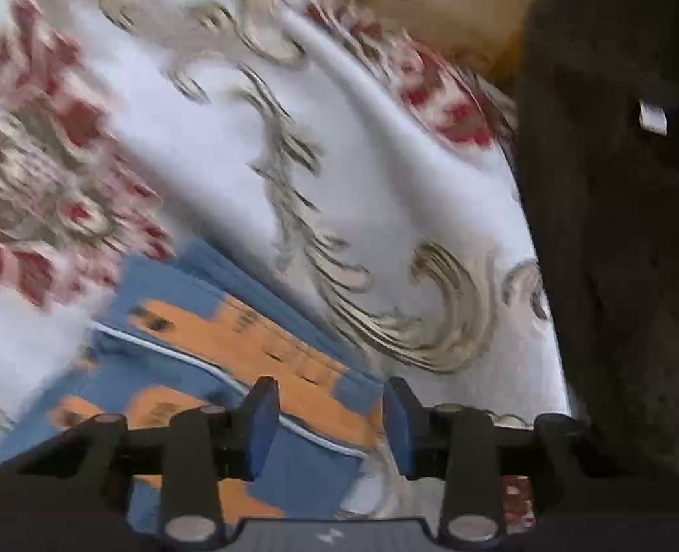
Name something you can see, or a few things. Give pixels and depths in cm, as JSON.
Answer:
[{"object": "cloth", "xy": [172, 17], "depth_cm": 20.7}, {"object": "dark fuzzy garment", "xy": [671, 212], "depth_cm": 19.4}]

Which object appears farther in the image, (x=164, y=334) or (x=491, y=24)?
(x=491, y=24)

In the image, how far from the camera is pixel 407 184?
20.1cm

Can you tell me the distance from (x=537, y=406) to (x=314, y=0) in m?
0.218

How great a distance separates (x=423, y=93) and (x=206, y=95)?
9.5 cm

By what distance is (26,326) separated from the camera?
0.572ft

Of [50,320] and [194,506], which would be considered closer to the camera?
[194,506]

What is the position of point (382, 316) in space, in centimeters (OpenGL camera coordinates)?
(2.0, -1.8, -22.0)

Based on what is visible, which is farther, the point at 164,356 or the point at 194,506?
the point at 164,356

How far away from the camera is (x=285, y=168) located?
0.211 meters

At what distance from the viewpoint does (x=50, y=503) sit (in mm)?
57

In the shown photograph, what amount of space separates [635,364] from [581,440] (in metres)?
0.128

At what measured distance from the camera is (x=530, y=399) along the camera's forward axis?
19.7 centimetres

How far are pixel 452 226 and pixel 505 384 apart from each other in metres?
0.073

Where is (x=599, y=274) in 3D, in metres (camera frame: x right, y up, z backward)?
(0.113, 0.000, -0.189)

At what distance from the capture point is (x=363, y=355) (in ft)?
0.713

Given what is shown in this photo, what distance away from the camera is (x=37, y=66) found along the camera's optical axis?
0.186 meters

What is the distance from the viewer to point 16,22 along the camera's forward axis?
18.6 cm
